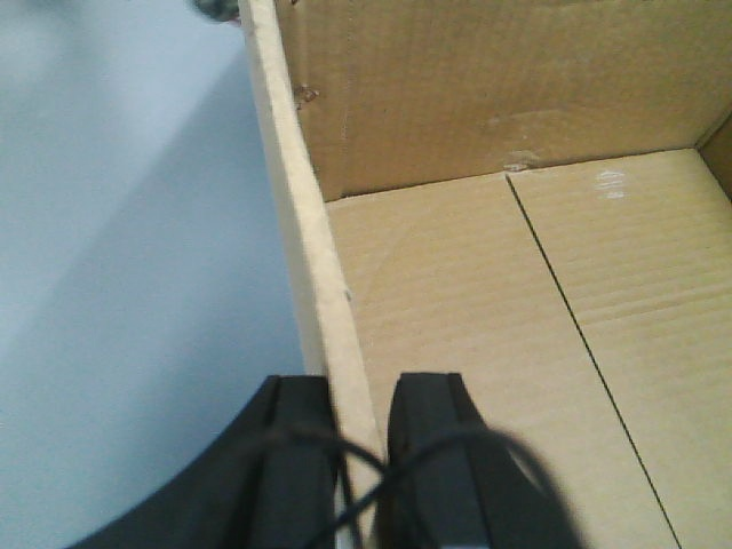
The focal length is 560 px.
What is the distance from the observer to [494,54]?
28.7 cm

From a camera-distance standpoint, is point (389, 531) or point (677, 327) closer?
point (389, 531)

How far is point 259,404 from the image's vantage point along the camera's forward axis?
10.3cm

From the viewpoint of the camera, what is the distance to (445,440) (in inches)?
3.32

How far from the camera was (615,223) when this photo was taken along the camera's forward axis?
1.196ft

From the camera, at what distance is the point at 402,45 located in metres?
0.267

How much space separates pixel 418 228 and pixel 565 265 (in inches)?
3.65

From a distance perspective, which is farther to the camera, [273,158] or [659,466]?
[659,466]

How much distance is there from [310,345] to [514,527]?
0.251ft

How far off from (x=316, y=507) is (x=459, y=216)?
11.79 inches

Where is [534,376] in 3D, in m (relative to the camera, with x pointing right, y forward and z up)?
(0.100, 0.312, -0.069)

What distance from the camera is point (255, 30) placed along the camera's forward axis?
0.152m

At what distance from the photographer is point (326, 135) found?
31.0 centimetres

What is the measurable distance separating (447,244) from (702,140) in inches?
7.98

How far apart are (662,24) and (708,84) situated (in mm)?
77

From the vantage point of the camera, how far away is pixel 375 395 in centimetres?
30.1

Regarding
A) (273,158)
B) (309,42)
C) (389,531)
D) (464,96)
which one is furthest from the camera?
(464,96)

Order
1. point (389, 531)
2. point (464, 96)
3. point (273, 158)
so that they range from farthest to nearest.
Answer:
point (464, 96) → point (273, 158) → point (389, 531)

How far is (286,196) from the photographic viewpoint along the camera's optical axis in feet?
0.427

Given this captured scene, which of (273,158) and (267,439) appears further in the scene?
(273,158)

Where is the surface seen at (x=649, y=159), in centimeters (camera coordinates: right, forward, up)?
(20.4, 39.2, 6.4)

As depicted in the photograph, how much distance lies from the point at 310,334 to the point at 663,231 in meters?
0.313

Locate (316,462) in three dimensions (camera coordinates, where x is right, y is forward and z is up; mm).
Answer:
(-5, 84, -31)
